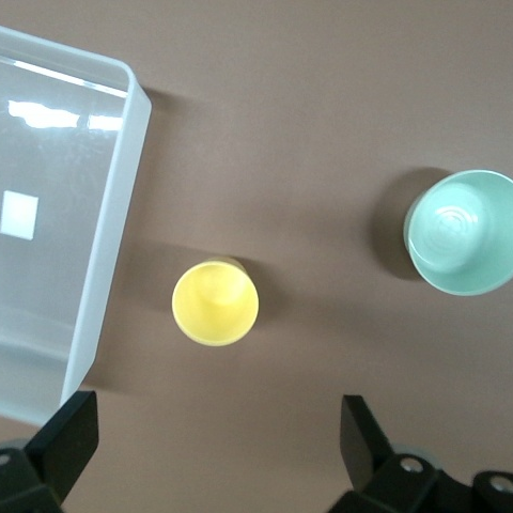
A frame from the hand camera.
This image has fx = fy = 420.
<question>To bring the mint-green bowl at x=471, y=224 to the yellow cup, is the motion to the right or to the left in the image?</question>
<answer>left</answer>
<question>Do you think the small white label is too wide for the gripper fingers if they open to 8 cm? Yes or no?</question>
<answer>no</answer>
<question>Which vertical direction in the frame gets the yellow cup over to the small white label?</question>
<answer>up</answer>
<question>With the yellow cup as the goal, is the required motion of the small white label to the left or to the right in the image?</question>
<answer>right</answer>
